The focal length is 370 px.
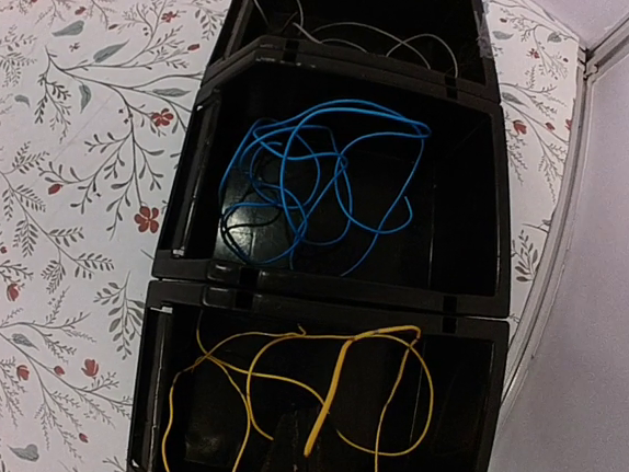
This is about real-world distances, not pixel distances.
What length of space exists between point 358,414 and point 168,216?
0.533 feet

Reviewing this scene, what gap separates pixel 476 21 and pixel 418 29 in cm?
6.1

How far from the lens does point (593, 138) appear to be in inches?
13.63

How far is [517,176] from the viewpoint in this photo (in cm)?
27.1

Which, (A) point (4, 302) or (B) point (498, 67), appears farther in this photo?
(B) point (498, 67)

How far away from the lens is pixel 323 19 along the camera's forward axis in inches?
10.55

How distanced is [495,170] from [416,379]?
0.443 feet

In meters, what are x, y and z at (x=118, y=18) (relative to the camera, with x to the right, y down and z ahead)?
(-0.170, -0.192, 0.258)

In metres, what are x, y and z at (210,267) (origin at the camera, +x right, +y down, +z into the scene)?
(-0.042, 0.013, 0.148)

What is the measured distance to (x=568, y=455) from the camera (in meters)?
0.185

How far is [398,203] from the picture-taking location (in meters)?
0.246

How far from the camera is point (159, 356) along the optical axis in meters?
0.167

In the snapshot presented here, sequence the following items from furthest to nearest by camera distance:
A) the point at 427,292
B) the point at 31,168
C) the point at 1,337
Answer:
the point at 31,168, the point at 1,337, the point at 427,292

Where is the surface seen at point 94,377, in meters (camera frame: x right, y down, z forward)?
(-0.138, 0.090, 0.197)

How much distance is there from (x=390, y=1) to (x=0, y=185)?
0.330m

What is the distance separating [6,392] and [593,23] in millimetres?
712

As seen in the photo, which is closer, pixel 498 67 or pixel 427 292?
pixel 427 292

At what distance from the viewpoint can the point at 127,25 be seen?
257 millimetres

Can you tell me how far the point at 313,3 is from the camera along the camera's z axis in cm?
25.6

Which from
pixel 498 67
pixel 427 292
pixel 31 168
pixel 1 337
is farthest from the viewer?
pixel 498 67

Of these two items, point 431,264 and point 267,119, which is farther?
point 431,264

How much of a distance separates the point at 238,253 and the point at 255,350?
0.060 m

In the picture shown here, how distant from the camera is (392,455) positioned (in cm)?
20.2
